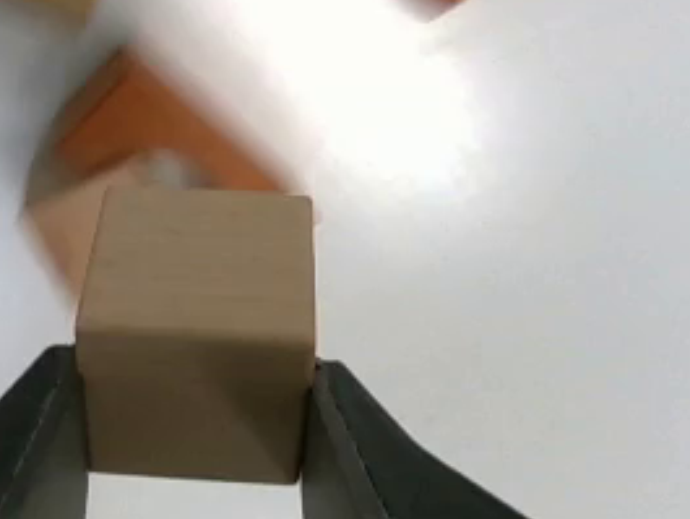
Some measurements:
Which vertical line of a 3x3 composition grid lies farther from the tan cube at (199, 301): left or right? Answer: right
To reach the tan cube at (199, 301) from the image centre, should the gripper move away from or towards the image's left edge? Answer: towards
